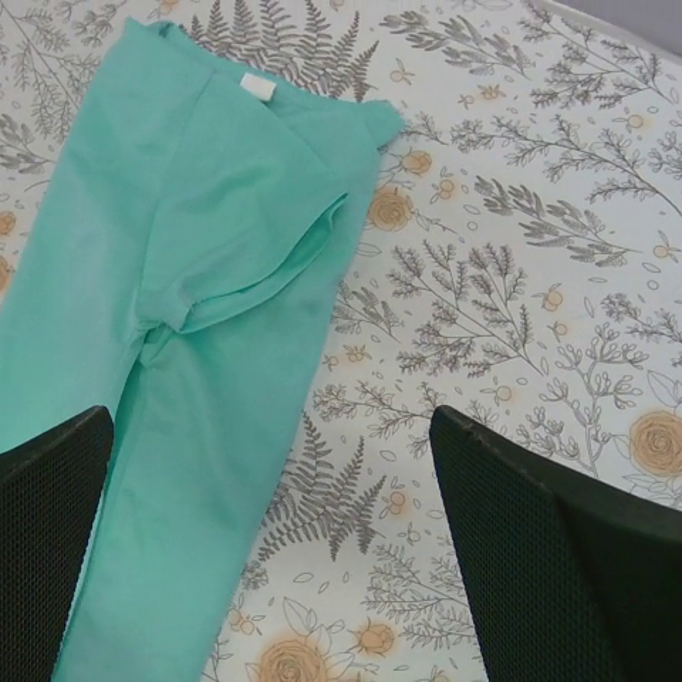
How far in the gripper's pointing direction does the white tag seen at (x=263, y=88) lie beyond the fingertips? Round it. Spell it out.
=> Thirty-one centimetres
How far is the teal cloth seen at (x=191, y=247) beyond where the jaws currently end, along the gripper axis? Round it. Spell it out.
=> Twenty centimetres
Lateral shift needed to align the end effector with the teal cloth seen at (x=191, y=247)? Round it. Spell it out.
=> Left five centimetres
